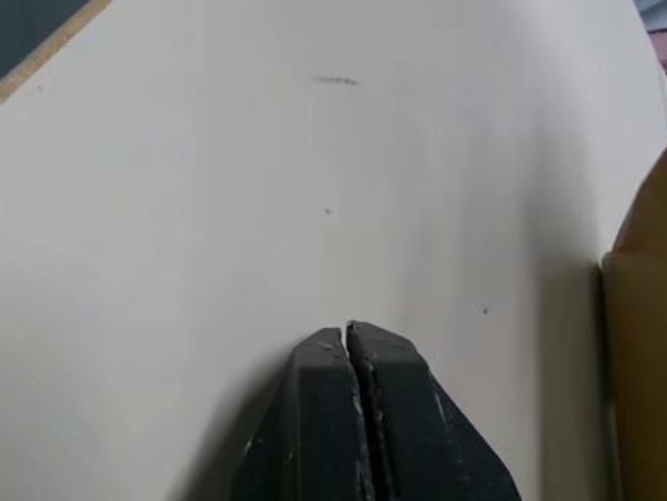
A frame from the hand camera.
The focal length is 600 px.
I'd like the distance from the camera to the spot at [135, 140]. A rough figure will do. Don't use digits.
nine centimetres

Is it the case that the spot at [6, 276] is closer to the camera than the spot at [159, 143]? Write 1 for yes and 0 for no.
1

In this picture, how far from the camera is the spot at [90, 304]? A rough figure will do. Don't use digits.
seven centimetres

how far away is the spot at [161, 319] from the camera in this shot
A rough figure will do. Don't use digits.
eight centimetres

In this image, is the spot at [18, 175] over 5 centimetres away from the camera? Write 1 for yes and 0 for no.
1

What's the depth to the spot at [478, 458]? A rough figure will do. Don't use digits.
seven centimetres

How much is the distance from the spot at [159, 143] to the spot at [18, 175]? A rough figure will do. Don't use digits.
two centimetres

